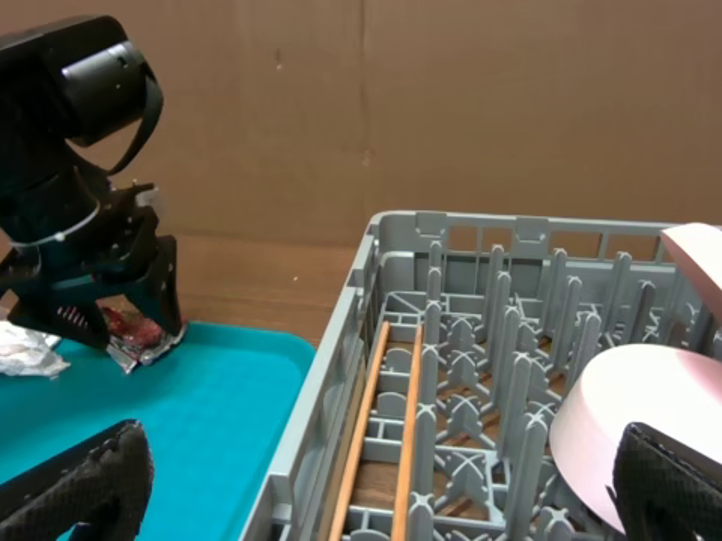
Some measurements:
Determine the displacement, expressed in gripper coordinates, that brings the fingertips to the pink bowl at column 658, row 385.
Move the gripper 0.143 m right, 0.089 m down and 0.133 m forward.

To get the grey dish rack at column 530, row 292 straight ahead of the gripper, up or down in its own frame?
Move down.

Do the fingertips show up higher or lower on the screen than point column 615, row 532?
In the photo, the fingertips appear higher than point column 615, row 532.

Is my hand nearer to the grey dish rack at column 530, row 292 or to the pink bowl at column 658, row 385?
I'd say the pink bowl.

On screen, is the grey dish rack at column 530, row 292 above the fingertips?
Yes.

